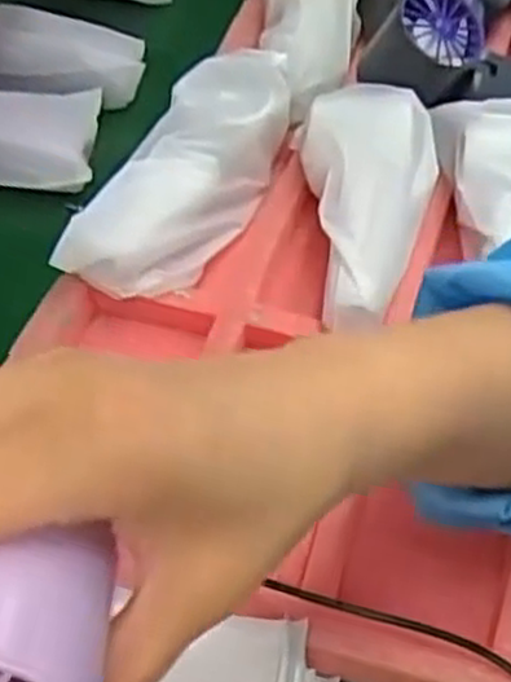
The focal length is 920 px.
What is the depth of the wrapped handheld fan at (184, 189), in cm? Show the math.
Opposite edges: (282, 55), (99, 290)
Physical size ≈ 16.3 cm
Apparent size = √((282 − 99)² + (290 − 55)²) = 298 px
Distance from the camera = focal length × physical size / apparent size = 920 × 16.3 / 298 = 50.3 cm
